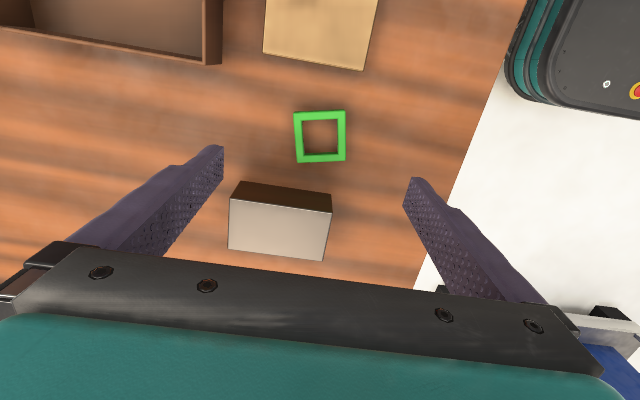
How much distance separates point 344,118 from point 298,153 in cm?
5.6

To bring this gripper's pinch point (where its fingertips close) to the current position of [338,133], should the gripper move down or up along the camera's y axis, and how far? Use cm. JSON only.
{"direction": "up", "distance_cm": 4.9}

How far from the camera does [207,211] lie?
1.098 feet

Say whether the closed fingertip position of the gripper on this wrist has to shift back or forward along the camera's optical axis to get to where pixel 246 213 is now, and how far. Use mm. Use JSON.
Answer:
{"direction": "forward", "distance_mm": 77}

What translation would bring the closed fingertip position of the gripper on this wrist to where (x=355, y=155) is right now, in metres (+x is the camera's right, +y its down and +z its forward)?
(0.039, -0.030, 0.099)

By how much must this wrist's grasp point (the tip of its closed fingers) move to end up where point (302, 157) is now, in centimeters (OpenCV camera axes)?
(-1.6, -2.7, 8.9)

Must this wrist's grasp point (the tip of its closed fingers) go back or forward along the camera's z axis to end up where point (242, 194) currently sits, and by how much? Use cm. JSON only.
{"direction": "forward", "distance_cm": 8.0}

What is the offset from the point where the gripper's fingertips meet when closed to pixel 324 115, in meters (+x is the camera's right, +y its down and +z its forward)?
(0.006, -0.064, 0.071)

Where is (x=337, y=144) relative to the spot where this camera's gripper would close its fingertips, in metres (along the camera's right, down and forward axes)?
(0.020, -0.041, 0.094)

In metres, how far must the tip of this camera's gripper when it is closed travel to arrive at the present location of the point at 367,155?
0.116

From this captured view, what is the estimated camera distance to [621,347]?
56.08 inches

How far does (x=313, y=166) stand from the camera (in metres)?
0.312

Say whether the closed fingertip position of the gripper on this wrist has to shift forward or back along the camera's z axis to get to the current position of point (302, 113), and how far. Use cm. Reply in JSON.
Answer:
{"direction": "forward", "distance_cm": 7.1}

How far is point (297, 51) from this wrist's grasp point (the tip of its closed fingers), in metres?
0.120

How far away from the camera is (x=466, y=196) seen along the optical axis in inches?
49.98

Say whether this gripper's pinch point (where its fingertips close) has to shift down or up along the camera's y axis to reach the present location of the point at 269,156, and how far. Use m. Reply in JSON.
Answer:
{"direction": "up", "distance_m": 0.029}

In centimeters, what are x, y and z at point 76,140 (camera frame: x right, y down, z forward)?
(-24.5, -6.0, 29.9)

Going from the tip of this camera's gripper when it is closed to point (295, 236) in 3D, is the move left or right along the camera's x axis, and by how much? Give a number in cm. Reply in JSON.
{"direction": "left", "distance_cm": 2.3}

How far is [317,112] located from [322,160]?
47 mm

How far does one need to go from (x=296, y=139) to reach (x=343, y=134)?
0.046m
